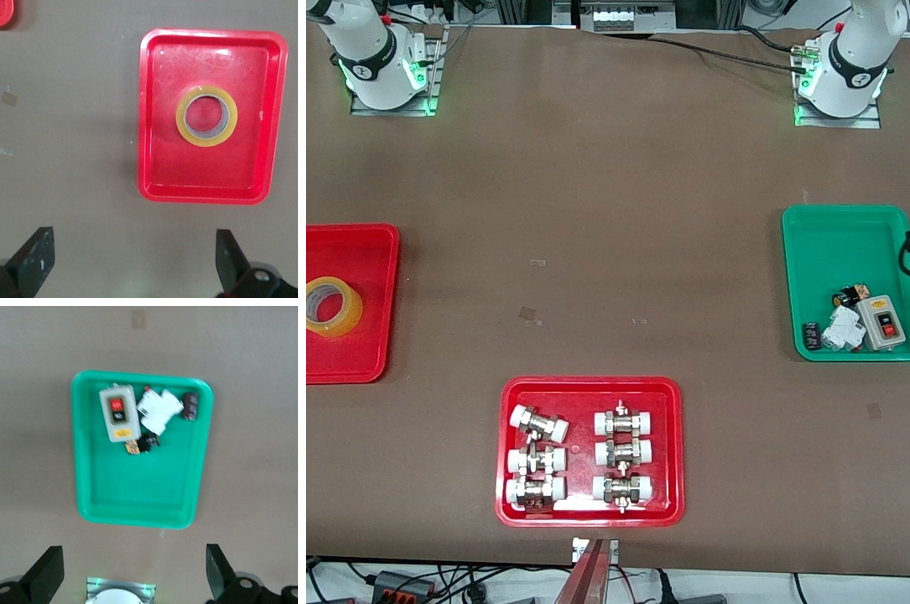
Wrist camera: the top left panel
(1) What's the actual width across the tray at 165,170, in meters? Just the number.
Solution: 0.264
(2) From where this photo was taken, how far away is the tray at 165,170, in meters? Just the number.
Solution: 0.574
